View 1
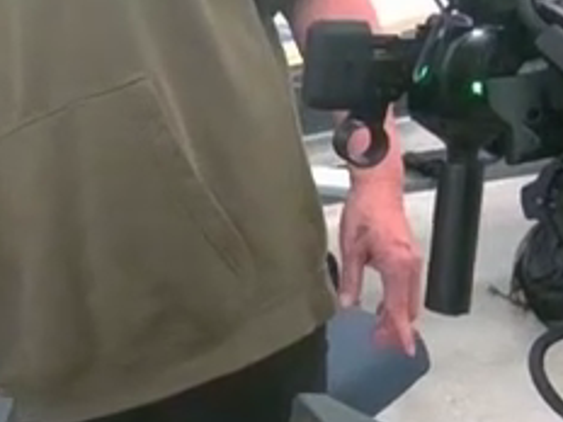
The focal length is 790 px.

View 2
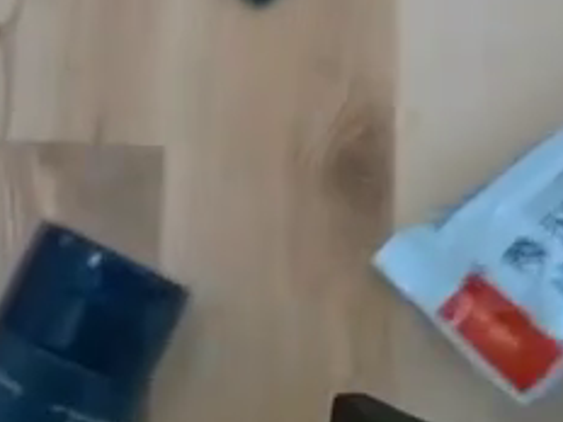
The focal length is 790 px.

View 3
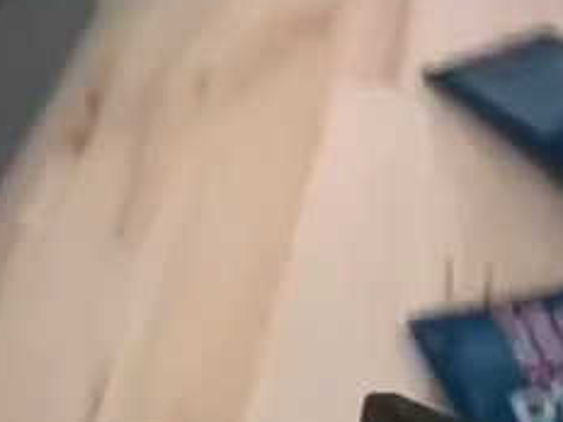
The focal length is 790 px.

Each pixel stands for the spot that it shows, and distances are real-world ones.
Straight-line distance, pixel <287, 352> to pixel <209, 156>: 0.079 m.
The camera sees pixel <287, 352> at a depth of 0.220 m.
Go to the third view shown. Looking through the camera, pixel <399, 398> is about 0.107 m away.
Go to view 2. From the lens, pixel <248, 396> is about 0.148 m away.
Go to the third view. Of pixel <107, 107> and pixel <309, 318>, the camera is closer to pixel <309, 318>.
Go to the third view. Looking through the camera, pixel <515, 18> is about 0.312 m away.
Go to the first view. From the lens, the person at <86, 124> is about 0.575 m away.
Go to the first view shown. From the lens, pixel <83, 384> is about 0.640 m away.
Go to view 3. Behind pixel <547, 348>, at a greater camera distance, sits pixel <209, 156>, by 0.058 m.
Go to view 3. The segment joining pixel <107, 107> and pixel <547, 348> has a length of 0.163 m.
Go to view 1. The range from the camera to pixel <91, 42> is 0.563 m.
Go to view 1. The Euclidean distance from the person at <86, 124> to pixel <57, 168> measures 0.040 m.
